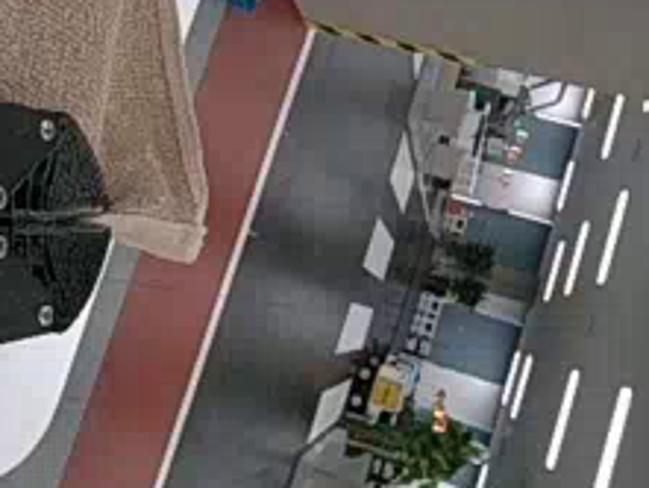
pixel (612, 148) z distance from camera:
9.8 m
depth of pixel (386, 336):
10.9 m
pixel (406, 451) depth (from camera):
8.4 m
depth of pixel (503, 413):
13.5 m
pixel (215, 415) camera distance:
3.4 m
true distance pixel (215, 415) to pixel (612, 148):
8.5 m
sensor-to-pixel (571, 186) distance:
12.6 m
